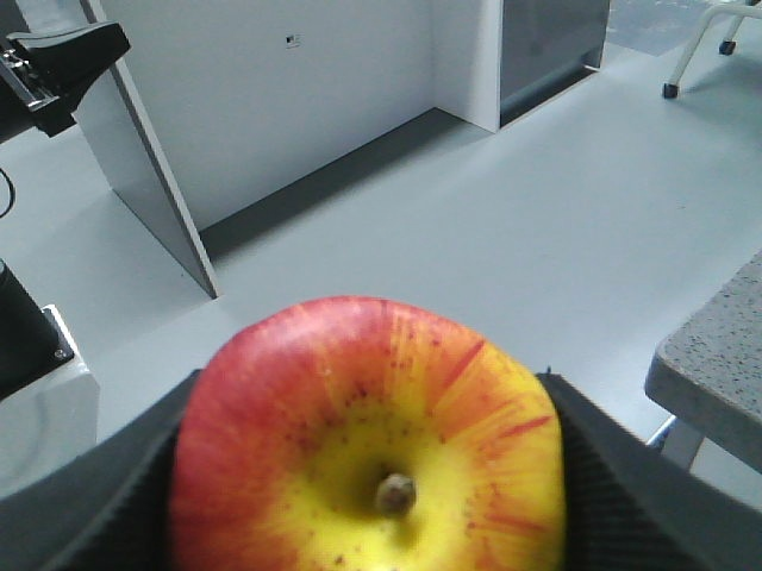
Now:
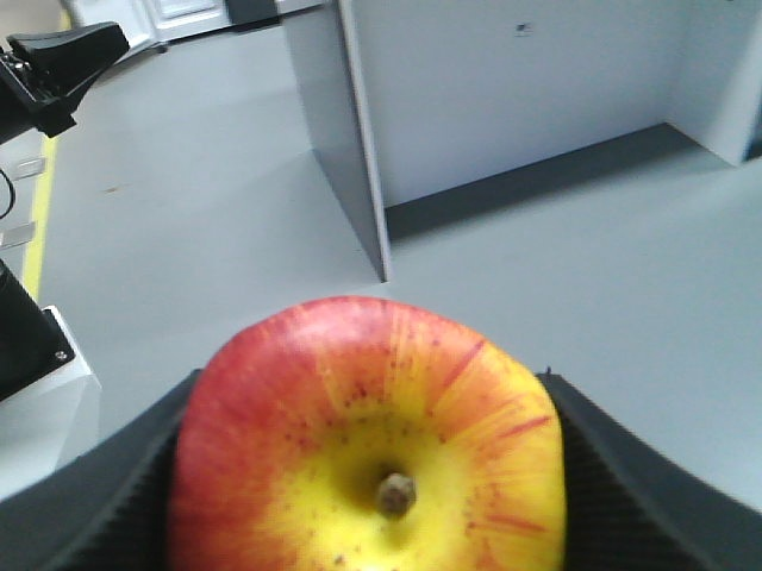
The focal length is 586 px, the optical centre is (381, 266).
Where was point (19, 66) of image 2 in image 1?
moved
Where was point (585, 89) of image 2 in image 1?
[360, 89]
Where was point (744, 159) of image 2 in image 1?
[500, 126]
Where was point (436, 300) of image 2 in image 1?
[269, 302]
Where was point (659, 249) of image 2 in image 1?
[450, 212]
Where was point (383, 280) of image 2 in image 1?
[214, 296]
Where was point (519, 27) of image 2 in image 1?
[287, 39]
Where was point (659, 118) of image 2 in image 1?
[428, 104]
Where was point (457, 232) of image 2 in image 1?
[276, 237]
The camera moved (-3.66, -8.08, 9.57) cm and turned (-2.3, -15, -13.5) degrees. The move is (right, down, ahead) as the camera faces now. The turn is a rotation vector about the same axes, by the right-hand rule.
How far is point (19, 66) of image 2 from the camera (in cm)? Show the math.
Match in image 1: it moved, so can't triangulate
Depth by eye: about 41.1 cm
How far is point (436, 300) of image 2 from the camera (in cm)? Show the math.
Match in image 1: (269, 302)
Lens distortion: small
Corrected for the turn = (269, 302) rotated by (2.3, 15, 13.5) degrees = (420, 269)
Disparity in y = 269 - 300 = -31 px
Pixels from centre = 269 - 266 = 3 px
Depth = (focal length * move down - pixels from centre * move ahead) / disparity = (586 * (-8.08) - 3 * 9.57) / (-31) = (-4734.88 - 28.71) / (-31) = -4763.59 / (-31) = 153.7 cm
